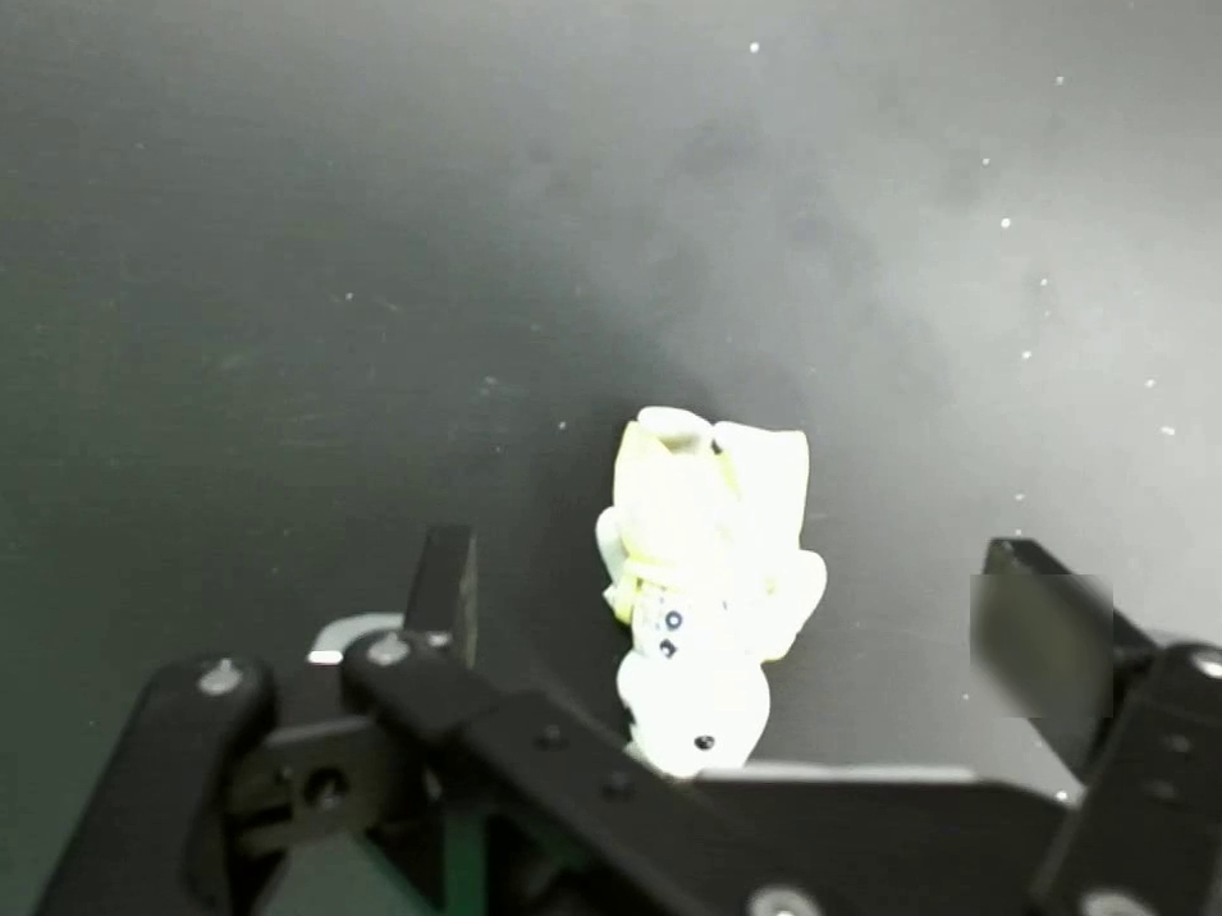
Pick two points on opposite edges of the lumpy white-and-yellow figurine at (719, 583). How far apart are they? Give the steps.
Physical span ≈ 4.8 cm
Endpoints: (605, 600), (825, 569)
Apparent span = √((825 − 605)² + (600 − 569)²) = 222 px
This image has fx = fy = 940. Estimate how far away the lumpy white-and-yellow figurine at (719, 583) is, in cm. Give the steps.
Depth = focal length × physical span / apparent span = 940 × 4.8 / 222 = 20.3 cm
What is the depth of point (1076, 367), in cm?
20.8
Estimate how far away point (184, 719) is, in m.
0.100
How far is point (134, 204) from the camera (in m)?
0.203
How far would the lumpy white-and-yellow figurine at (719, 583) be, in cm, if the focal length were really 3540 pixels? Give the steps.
Depth = focal length × physical span / apparent span = 3540 × 4.8 / 222 = 76.5 cm
